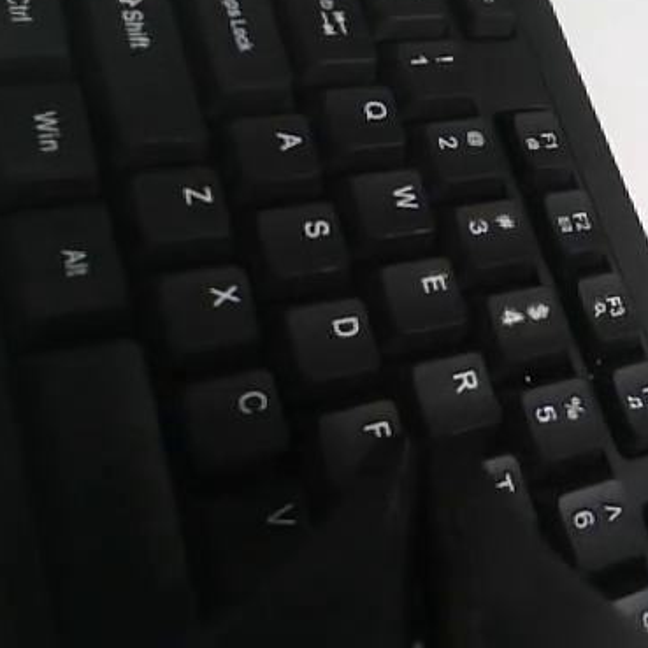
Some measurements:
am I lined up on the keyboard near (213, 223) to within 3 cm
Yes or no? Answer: no
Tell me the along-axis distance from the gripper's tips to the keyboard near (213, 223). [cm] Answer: 4.3 cm or so.
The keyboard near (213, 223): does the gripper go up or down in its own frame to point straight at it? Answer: Shift up.
